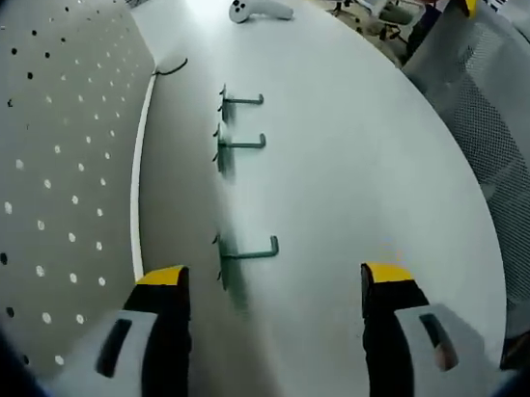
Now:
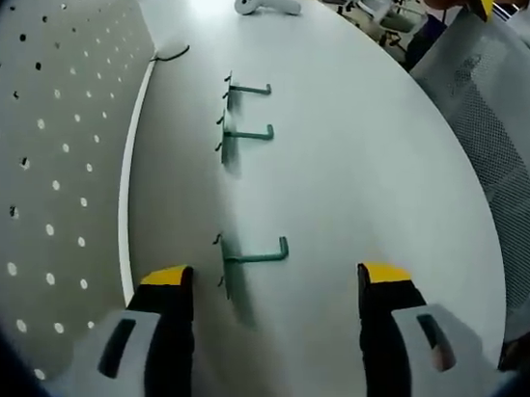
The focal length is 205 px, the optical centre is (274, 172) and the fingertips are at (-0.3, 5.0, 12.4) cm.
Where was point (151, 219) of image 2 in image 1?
[159, 223]
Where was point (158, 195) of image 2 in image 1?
[165, 201]
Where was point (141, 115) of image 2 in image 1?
[146, 128]
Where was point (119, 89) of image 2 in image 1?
[123, 107]
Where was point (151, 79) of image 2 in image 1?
[153, 93]
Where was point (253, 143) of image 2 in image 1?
[247, 151]
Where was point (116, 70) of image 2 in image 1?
[119, 90]
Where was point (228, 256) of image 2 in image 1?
[225, 254]
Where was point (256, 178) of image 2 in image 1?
[250, 183]
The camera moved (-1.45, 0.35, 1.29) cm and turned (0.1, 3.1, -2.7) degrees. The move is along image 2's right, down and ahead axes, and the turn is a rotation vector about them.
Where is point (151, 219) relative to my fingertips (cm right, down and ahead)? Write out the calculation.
Match in image 1: (159, 223)
Lens distortion: too large to triangulate
Depth: about 13.3 cm
Right of the camera: about -9.4 cm
Down from the camera: about 3.5 cm
Offset = (right, down, depth) - fingertips = (-9.4, 3.5, 13.3) - (-0.3, 5.0, 12.4) = (-9.1, -1.5, 0.9) cm
Between the fingers? no
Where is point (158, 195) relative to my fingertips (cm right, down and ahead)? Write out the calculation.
Match in image 1: (165, 201)
Lens distortion: too large to triangulate
Depth: about 14.2 cm
Right of the camera: about -9.1 cm
Down from the camera: about 1.8 cm
Offset = (right, down, depth) - fingertips = (-9.1, 1.8, 14.2) - (-0.3, 5.0, 12.4) = (-8.8, -3.2, 1.8) cm
Between the fingers? no
